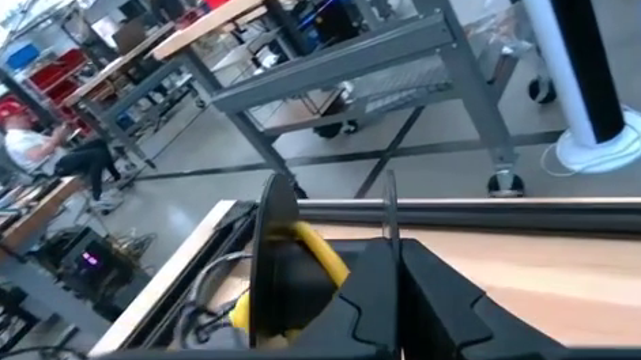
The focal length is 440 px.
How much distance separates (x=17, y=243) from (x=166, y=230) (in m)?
1.44

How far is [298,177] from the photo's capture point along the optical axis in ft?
8.52

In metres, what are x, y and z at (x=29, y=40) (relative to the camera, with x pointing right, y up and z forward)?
(-2.782, 1.343, 4.435)

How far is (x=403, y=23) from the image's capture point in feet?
4.15

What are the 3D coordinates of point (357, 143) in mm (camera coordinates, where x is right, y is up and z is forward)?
(213, 207, 2491)

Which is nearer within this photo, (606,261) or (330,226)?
(606,261)

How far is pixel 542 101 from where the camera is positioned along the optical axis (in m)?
1.83

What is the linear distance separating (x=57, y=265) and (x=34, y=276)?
0.793 ft

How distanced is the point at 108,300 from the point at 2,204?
654 mm

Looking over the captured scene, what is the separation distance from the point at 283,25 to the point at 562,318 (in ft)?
7.00

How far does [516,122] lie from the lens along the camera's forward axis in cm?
183.4

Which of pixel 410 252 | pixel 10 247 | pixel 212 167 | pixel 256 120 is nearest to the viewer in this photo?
pixel 410 252

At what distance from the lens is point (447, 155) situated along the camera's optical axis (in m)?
1.90

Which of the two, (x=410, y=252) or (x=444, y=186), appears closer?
(x=410, y=252)

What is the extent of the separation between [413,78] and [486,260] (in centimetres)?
120.5

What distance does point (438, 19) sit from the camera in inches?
44.99

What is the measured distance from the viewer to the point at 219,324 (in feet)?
1.24

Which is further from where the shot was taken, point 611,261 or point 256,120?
point 256,120

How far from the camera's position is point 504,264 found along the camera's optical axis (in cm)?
35.3

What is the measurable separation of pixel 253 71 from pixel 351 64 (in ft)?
1.85

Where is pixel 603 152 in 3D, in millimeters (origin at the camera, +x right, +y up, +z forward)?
(930, 90, 1378)

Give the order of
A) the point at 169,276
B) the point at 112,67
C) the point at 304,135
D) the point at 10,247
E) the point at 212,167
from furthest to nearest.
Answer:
the point at 112,67 > the point at 212,167 > the point at 304,135 > the point at 10,247 > the point at 169,276

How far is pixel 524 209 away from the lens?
14.20 inches
